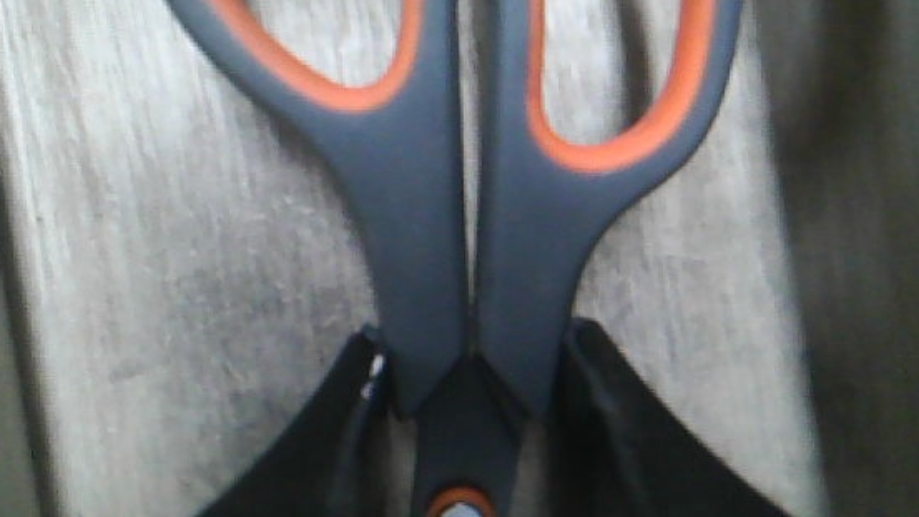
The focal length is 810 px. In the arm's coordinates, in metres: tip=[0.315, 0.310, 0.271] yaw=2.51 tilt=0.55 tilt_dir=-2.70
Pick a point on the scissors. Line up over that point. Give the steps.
Scissors: pixel (472, 363)
Going straight down, the gripper lands at: (466, 388)
Gap right in the picture ≈ 0.000 m
Gap up in the picture ≈ 0.004 m
Picture right, in the arm's axes = (cos(yaw), sin(yaw)) = (cos(2.51), sin(2.51)) = (-0.807, 0.590)
Picture up, in the arm's axes = (-sin(yaw), cos(yaw)) = (-0.590, -0.807)
Move = gap right * picture right + gap up * picture up = 0.000 * (-0.807, 0.590) + 0.004 * (-0.590, -0.807) = (-0.002, -0.003) m
Goal = tip + move = (0.315, 0.310) + (-0.002, -0.003) = (0.313, 0.307) m
Length of the move = sqrt((-0.002)^2 + (-0.003)^2) = 0.004 m
Lined up before the move (within 0.02 m)? 0.004 < 0.02, so yes
